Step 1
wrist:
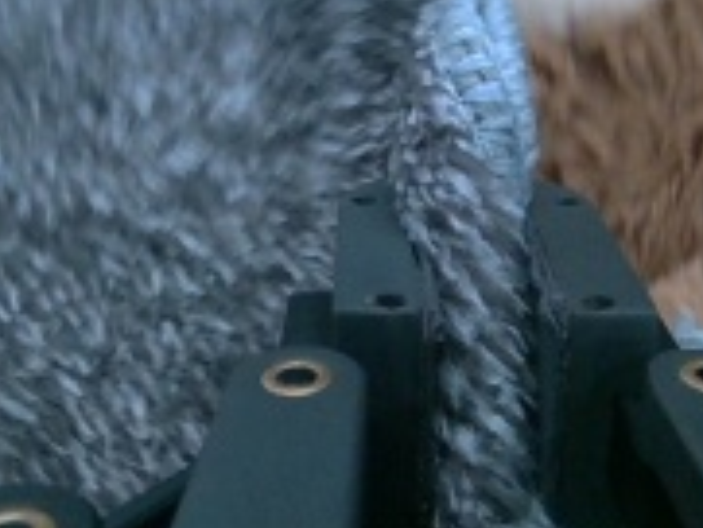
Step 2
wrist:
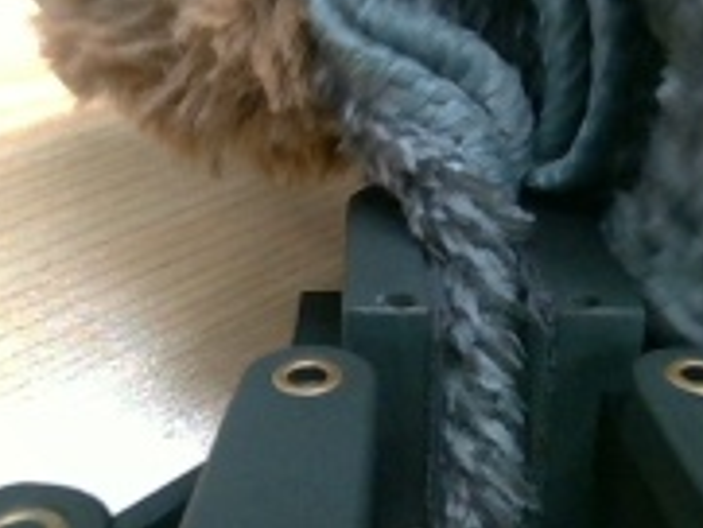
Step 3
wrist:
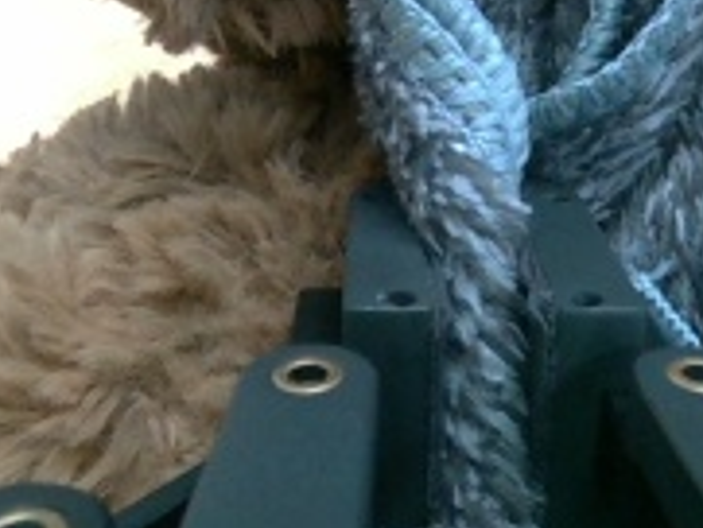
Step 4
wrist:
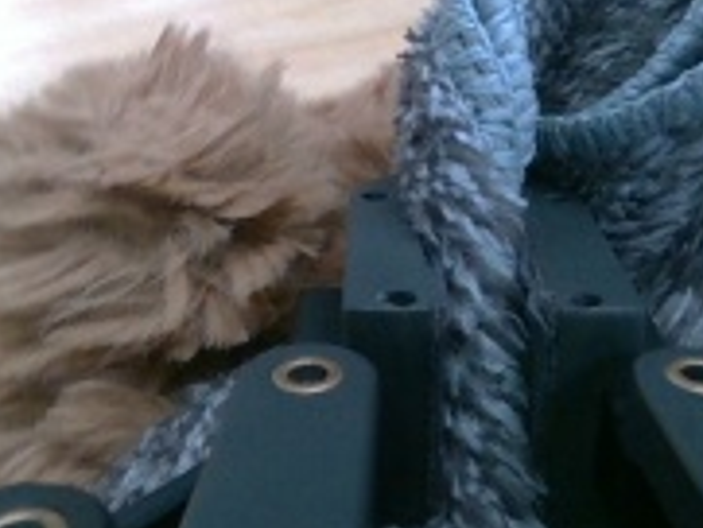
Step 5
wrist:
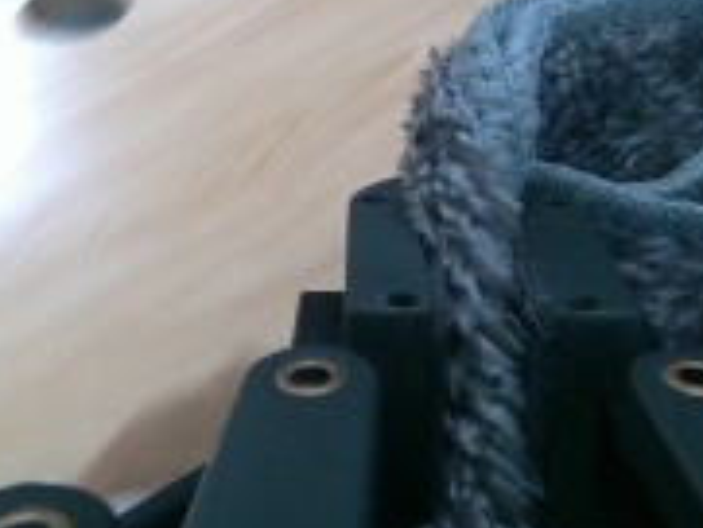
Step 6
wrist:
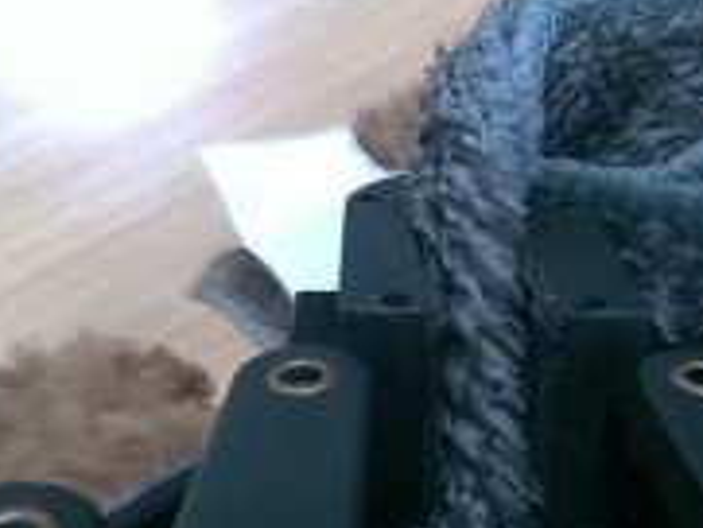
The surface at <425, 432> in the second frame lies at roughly 8.7 cm from the camera.
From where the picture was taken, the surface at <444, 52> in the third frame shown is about 9.9 cm away.
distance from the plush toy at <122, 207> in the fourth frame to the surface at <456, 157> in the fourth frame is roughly 7.2 cm
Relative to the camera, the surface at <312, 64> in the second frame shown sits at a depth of 10.1 cm.
